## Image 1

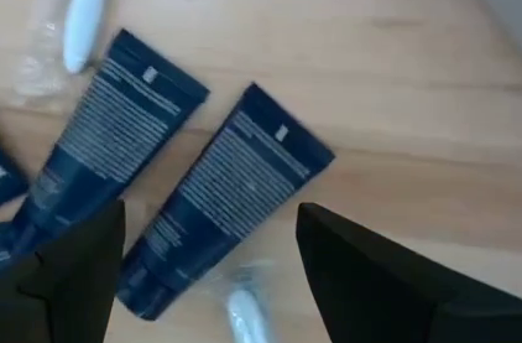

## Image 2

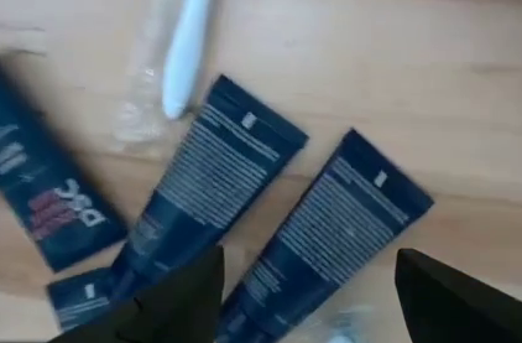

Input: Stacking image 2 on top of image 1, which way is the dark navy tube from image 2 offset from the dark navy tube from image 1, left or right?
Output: right
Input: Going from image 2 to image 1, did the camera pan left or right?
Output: right
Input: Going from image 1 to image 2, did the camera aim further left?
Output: yes
